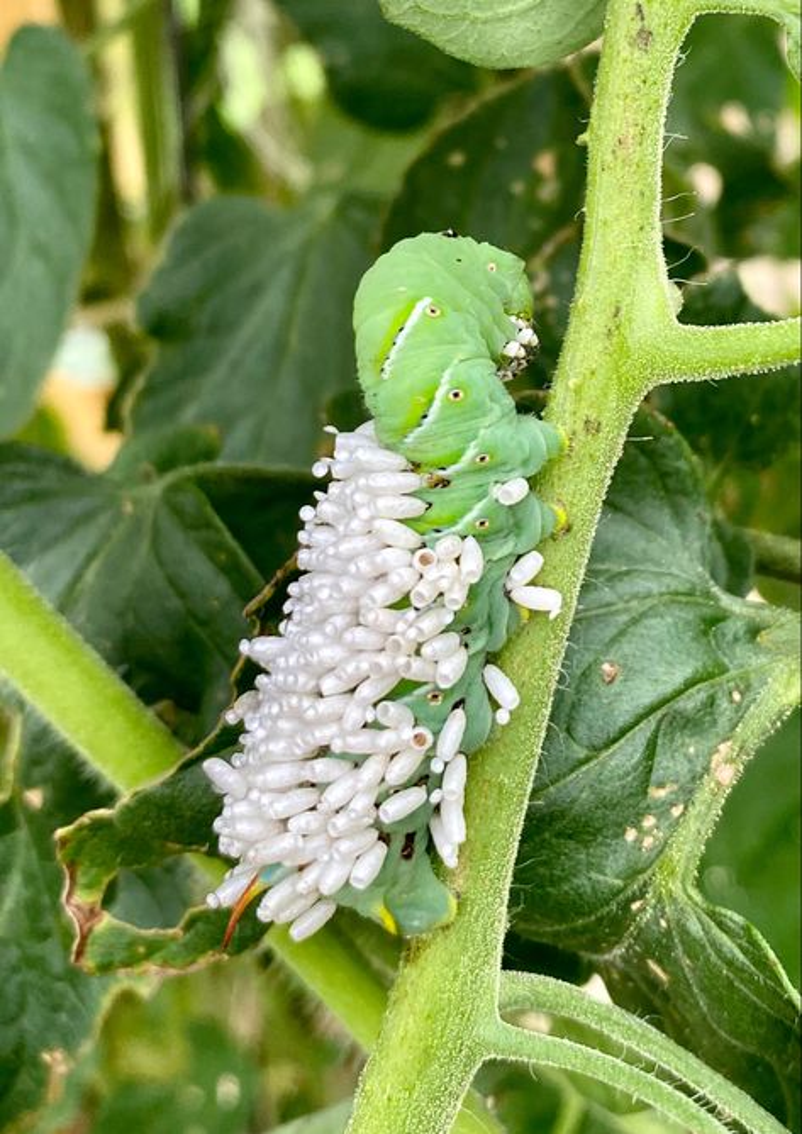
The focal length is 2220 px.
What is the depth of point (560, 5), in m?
0.159
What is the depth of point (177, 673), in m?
0.194
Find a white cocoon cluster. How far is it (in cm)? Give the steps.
Pixel: (346, 692)
Endpoints: (295, 936), (402, 458)
Apparent size = √((402 − 295)² + (936 − 458)²) = 490 px
Actual size ≈ 3.5 cm
Depth = focal length × actual size ÷ apparent size = 2220 × 3.5 ÷ 490 = 15.9 cm
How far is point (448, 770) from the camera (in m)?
0.155
